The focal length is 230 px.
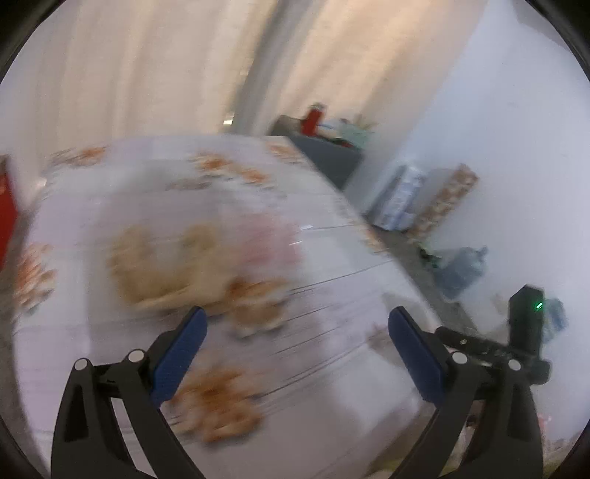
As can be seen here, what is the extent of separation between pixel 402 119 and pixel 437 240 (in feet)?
2.897

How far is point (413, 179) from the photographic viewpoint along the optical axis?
1260mm

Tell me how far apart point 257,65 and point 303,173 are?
702 millimetres

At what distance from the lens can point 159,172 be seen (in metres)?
0.296

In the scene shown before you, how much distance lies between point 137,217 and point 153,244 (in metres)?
0.050

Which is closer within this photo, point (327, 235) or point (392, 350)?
point (392, 350)

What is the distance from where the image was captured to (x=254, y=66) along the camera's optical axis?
2.411ft

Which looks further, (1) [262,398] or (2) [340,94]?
(2) [340,94]

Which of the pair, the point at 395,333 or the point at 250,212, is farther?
the point at 250,212

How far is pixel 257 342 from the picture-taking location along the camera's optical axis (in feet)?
0.645

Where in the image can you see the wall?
[498,147]

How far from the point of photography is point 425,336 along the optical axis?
7.6cm

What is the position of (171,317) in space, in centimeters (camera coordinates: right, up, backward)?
(-11.1, -6.1, -17.6)

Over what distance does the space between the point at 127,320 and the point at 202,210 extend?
17.6cm

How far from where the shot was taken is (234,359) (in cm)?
17.6

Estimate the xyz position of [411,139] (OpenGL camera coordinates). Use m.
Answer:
(0.702, 0.662, -1.112)

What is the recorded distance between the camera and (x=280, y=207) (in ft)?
1.187

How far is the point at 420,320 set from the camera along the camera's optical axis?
0.316m
